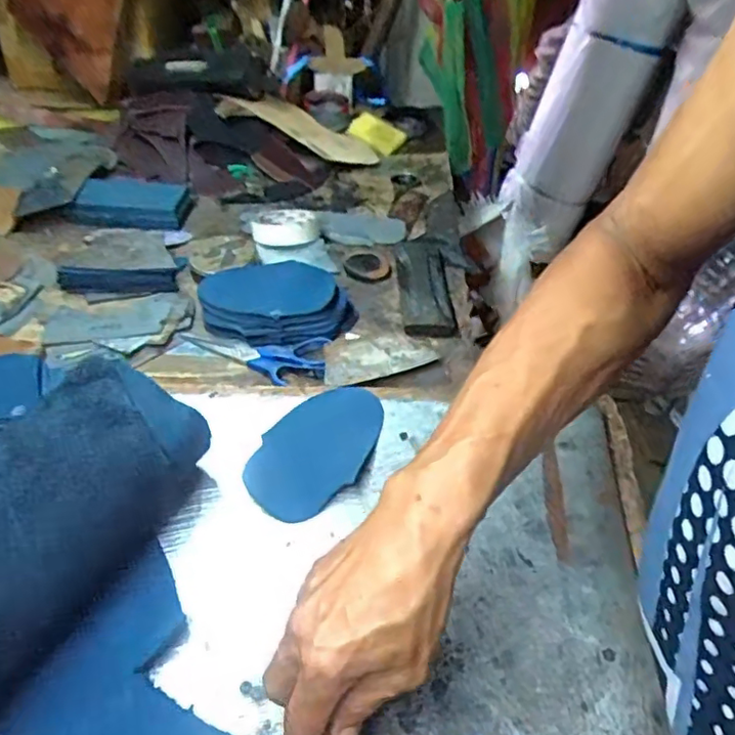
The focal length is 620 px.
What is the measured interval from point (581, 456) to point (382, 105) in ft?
2.73

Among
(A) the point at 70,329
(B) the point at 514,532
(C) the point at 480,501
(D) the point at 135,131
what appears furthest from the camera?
(D) the point at 135,131

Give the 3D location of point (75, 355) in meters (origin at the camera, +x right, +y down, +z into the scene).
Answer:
(-0.295, -0.012, 0.623)

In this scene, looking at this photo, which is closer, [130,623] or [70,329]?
[130,623]

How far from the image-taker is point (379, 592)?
30.2cm

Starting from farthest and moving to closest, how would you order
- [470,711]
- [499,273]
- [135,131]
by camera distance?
[499,273]
[135,131]
[470,711]

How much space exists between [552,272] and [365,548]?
200 mm

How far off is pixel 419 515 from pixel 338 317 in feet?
1.15

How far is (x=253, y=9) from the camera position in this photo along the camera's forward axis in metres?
1.17

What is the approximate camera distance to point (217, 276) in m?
0.65

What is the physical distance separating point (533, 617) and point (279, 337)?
350 mm

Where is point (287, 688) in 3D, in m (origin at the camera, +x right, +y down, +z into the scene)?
(-0.042, 0.168, 0.324)

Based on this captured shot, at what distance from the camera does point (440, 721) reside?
1.208 ft

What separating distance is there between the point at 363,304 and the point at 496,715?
0.42 m

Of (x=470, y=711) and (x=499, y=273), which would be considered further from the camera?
(x=499, y=273)

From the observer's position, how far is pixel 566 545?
0.44m

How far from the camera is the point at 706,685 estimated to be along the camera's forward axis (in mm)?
291

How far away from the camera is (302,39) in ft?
3.53

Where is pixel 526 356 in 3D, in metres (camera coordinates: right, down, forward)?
(0.091, -0.006, 0.353)

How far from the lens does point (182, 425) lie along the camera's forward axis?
1.452ft

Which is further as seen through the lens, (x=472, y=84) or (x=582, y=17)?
(x=582, y=17)

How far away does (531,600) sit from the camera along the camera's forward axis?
41.4 centimetres

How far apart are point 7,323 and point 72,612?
1.274 feet
